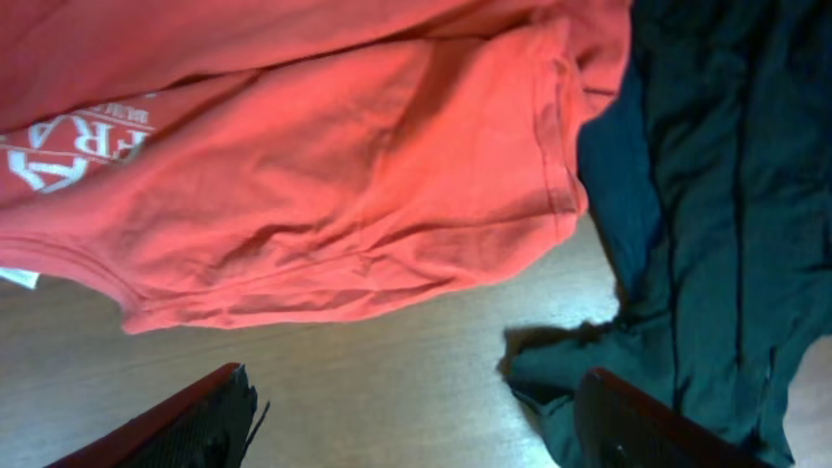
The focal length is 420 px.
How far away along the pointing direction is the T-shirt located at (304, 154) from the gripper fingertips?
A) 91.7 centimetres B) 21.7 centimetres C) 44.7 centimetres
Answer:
B)
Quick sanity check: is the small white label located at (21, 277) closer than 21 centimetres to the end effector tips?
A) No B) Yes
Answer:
A)
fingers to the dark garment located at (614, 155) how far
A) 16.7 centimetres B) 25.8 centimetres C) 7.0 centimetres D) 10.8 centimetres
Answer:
B)
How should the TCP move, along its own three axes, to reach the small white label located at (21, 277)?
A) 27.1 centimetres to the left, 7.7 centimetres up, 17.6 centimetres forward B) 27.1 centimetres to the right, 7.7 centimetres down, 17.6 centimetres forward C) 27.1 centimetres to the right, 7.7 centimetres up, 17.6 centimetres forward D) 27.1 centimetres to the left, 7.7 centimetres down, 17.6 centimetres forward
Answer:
D)
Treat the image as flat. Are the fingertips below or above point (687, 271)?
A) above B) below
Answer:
B)
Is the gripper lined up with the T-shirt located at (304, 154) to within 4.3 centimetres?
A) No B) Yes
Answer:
A)
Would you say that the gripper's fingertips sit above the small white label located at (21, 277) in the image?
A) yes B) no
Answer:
B)
